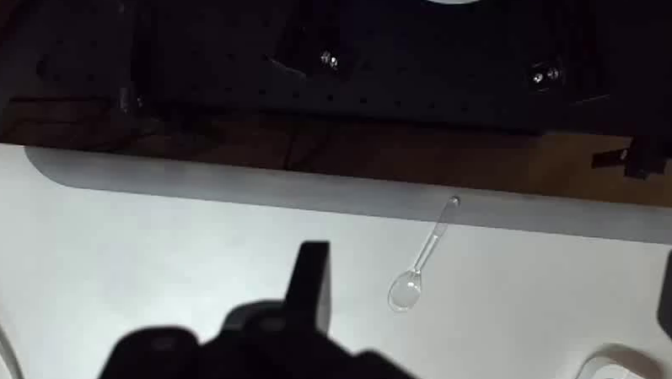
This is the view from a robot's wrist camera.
[request] Any idea how far the surface at (344, 42) is from the white table seen at (161, 246)? (in inches)
[reply] 10.1
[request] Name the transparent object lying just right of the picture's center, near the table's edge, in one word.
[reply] spoon
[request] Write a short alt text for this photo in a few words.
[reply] Clear plastic spoon on a white table
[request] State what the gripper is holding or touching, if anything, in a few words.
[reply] nothing
